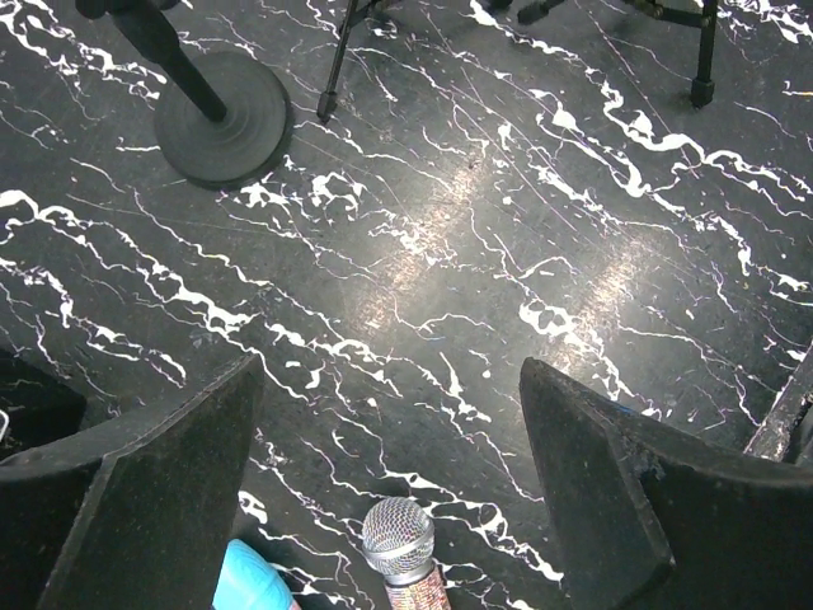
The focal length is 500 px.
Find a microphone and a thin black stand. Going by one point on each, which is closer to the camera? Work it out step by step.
Microphone: pixel (396, 530), depth ≈ 33.6 cm
Thin black stand: pixel (224, 117), depth ≈ 38.5 cm
Depths: 33.6 < 38.5
Closer: microphone
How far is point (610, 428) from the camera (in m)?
0.09
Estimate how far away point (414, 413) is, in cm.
38.3
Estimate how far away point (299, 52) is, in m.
0.40
